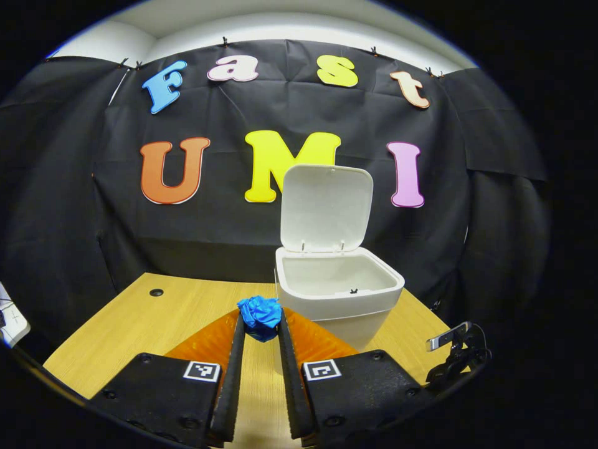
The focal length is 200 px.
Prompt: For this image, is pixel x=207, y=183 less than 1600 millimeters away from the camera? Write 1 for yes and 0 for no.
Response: 1

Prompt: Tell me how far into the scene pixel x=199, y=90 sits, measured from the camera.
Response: Approx. 546 millimeters.

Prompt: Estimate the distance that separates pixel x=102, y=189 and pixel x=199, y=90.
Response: Approx. 616 millimeters.

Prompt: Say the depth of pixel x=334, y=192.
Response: Approx. 376 millimeters.

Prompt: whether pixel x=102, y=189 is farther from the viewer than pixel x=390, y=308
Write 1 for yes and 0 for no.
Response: 1

